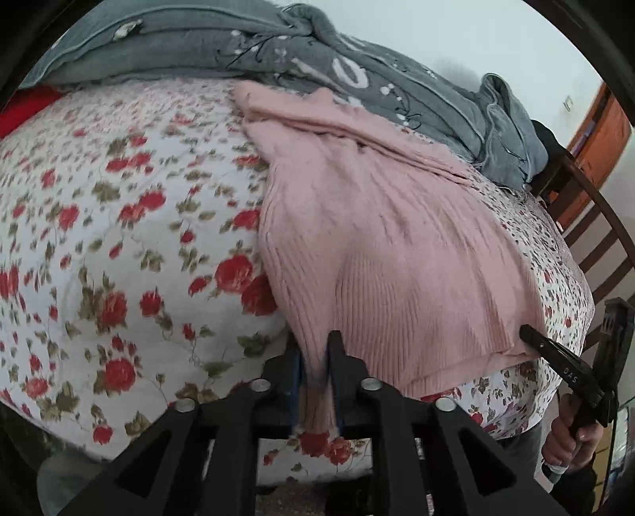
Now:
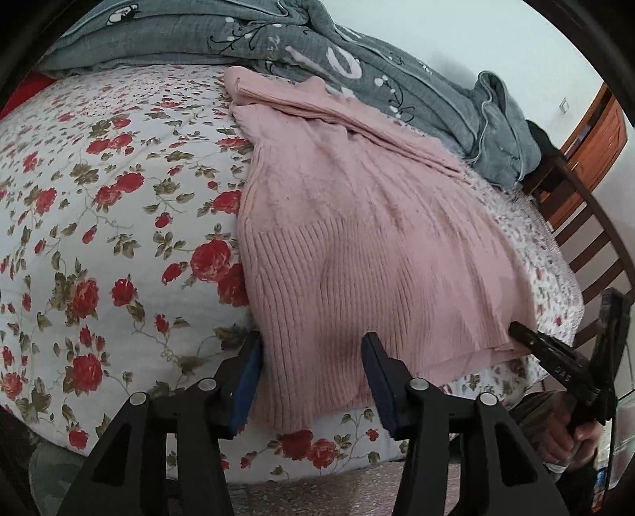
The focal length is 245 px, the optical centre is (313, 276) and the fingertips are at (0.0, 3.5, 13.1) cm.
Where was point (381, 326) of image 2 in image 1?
[391, 332]
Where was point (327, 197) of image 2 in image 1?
[339, 211]
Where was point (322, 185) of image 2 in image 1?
[335, 200]
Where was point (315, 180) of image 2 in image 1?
[328, 196]
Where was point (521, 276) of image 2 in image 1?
[528, 281]
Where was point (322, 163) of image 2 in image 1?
[333, 178]
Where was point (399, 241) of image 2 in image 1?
[408, 252]
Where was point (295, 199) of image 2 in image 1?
[309, 216]
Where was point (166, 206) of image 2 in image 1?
[190, 224]
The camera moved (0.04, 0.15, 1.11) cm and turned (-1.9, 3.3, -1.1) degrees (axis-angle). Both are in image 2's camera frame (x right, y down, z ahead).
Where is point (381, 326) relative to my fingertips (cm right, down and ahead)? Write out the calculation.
Same point in image 1: (391, 332)
Lens distortion: small
Corrected for the turn = (391, 332) rotated by (1.9, -3.3, 1.1) degrees = (374, 324)
Parallax in x = 374 - 381 = -7 px, too small to triangulate
Depth ≈ 12.9 cm
Right of the camera ≈ 3.8 cm
Down from the camera ≈ 2.8 cm
From the fingertips = (right, down, depth) - fingertips = (3.8, 2.8, 12.9) - (0.0, 3.5, 13.1) = (3.8, -0.7, -0.2) cm
Between the fingers? maybe
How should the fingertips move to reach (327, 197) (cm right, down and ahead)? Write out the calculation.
Same point in image 1: (339, 211)
Lens distortion: small
Corrected for the turn = (339, 211) rotated by (1.9, -3.3, 1.1) degrees = (326, 203)
Parallax in y = 203 - 197 = 6 px, too small to triangulate
Depth ≈ 14.4 cm
Right of the camera ≈ 0.8 cm
Down from the camera ≈ -4.8 cm
From the fingertips = (right, down, depth) - fingertips = (0.8, -4.8, 14.4) - (0.0, 3.5, 13.1) = (0.8, -8.3, 1.3) cm
Between the fingers? no
